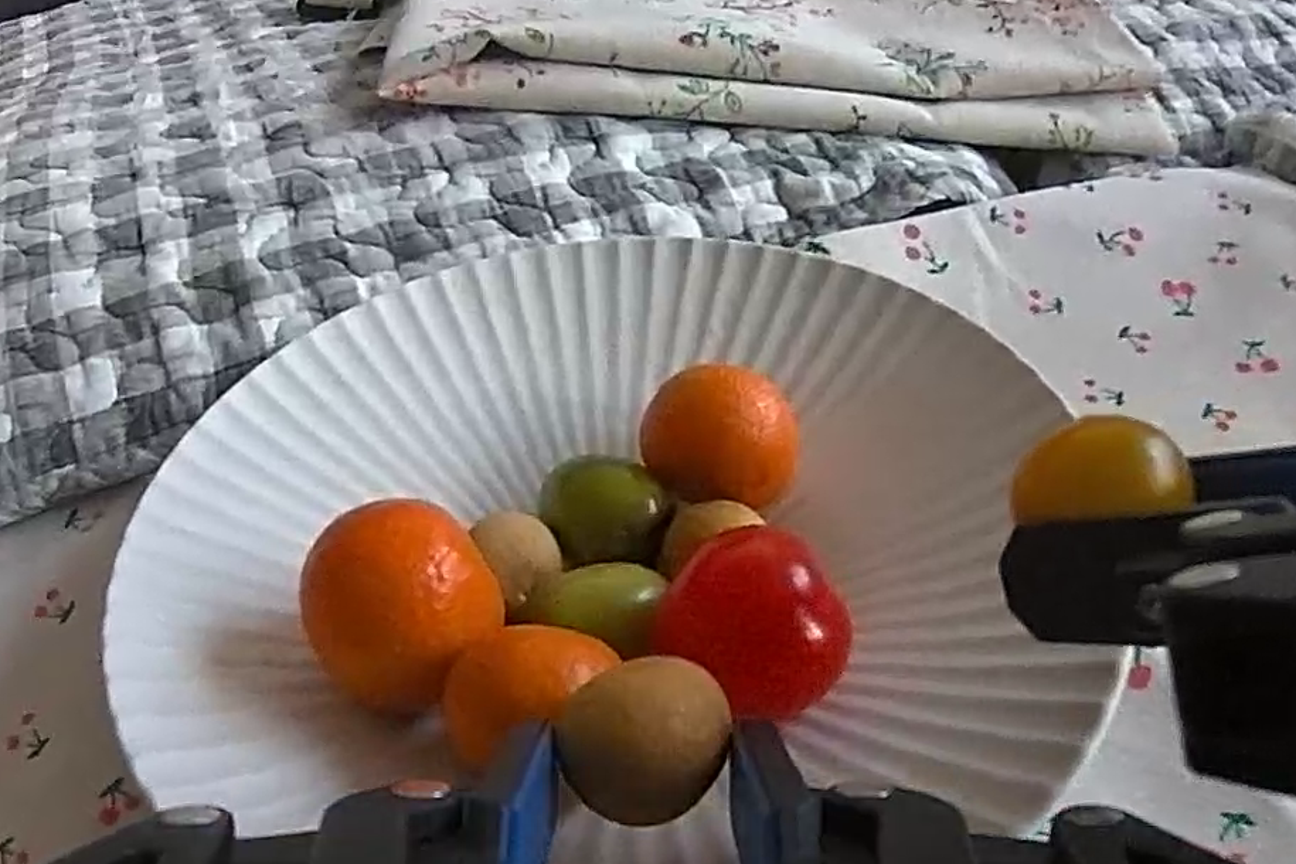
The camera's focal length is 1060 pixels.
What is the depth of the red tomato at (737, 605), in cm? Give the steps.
Real span ≈ 3.6 cm
Opposite edges: (685, 564), (834, 681)
Span in pixels = √((834 − 685)² + (681 − 564)²) = 189 px
Distance from the camera = focal length × real span ÷ span in pixels = 1060 × 3.6 ÷ 189 = 20.2 cm
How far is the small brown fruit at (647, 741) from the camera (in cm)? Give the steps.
Real span ≈ 2.2 cm
Opposite edges: (611, 669), (683, 813)
Span in pixels = √((683 − 611)² + (813 − 669)²) = 161 px
Distance from the camera = focal length × real span ÷ span in pixels = 1060 × 2.2 ÷ 161 = 14.5 cm
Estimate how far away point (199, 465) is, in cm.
23.8
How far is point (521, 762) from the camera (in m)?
0.13
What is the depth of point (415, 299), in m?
0.28
